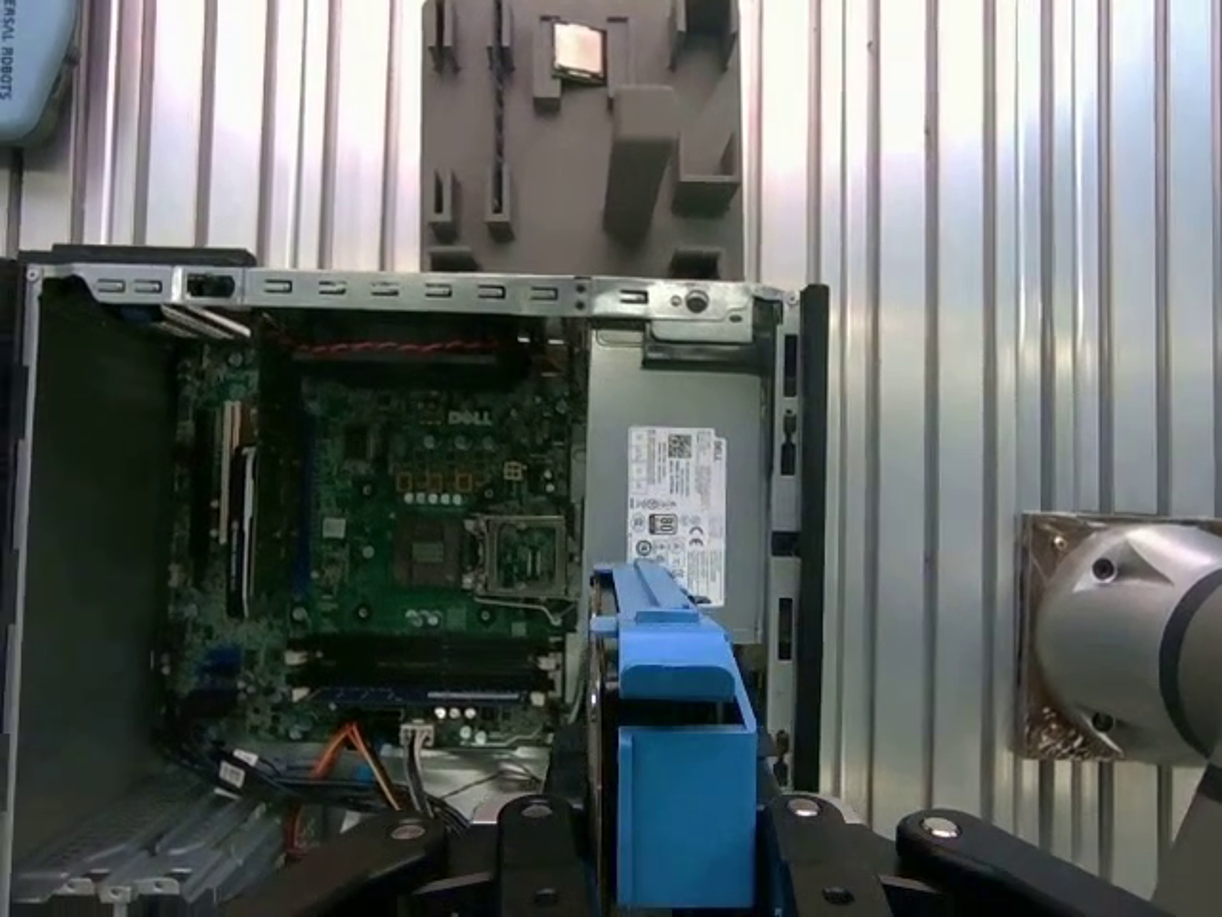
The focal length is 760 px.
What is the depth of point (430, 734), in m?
0.44
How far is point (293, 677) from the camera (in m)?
0.44
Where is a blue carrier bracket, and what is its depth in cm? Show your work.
Pixel: (684, 803)
Opposite edges: (619, 741), (755, 728)
Size in the image = √((755 - 619)² + (741 - 728)²) = 137 px
True size ≈ 2.1 cm
Distance from the camera = focal length × true size / size in the image = 760 × 2.1 / 137 = 11.6 cm
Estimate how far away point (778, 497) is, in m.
0.32
